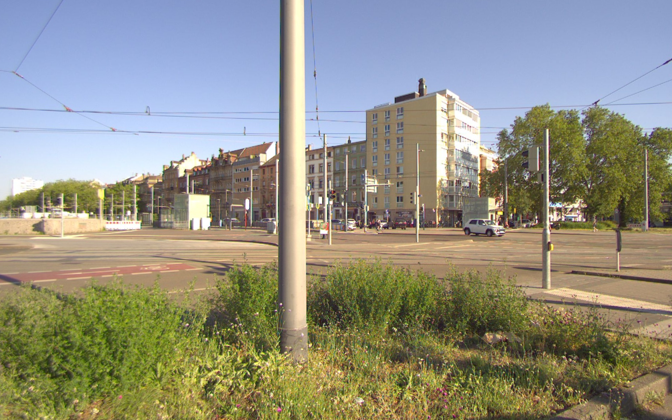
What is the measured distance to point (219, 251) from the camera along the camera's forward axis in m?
15.4

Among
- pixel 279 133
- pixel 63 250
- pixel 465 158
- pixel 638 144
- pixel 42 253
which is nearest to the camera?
pixel 279 133

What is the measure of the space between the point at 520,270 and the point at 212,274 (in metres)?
8.62

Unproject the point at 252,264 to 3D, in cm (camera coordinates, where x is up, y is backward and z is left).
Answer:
(-72, -501, 116)

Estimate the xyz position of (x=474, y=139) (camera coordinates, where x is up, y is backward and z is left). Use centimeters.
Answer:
(1383, -7329, -2855)

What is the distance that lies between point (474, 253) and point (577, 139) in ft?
169

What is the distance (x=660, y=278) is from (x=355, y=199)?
218 ft

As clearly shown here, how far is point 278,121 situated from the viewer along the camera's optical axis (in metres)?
3.53

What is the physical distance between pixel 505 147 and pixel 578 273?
197 feet

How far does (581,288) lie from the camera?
7.55 metres

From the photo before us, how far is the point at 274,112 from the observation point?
12.0ft

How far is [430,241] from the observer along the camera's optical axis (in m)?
21.4

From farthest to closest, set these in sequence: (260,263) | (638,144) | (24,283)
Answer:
(638,144), (24,283), (260,263)

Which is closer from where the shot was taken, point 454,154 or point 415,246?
point 415,246

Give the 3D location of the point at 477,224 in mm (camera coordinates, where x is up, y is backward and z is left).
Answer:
(-1296, -33597, -13351)

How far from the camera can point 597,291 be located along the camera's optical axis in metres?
7.25

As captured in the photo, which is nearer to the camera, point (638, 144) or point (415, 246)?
point (415, 246)

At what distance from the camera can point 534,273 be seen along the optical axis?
9.90 meters

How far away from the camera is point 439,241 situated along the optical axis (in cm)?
2195

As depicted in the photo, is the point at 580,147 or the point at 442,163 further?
the point at 442,163

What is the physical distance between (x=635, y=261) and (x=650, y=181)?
6002 cm

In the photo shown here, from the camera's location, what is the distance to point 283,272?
32.3ft

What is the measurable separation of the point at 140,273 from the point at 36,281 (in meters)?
2.08
